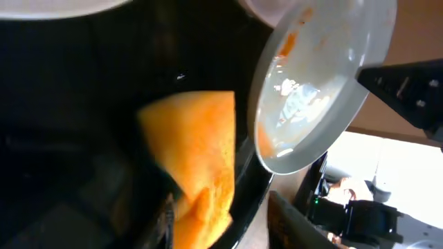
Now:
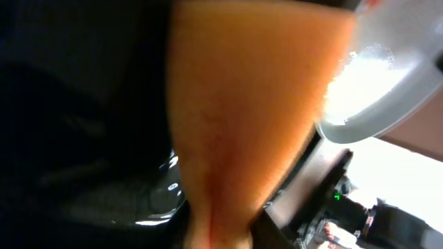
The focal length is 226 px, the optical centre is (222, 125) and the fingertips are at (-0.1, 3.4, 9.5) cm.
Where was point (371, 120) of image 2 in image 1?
[318, 137]
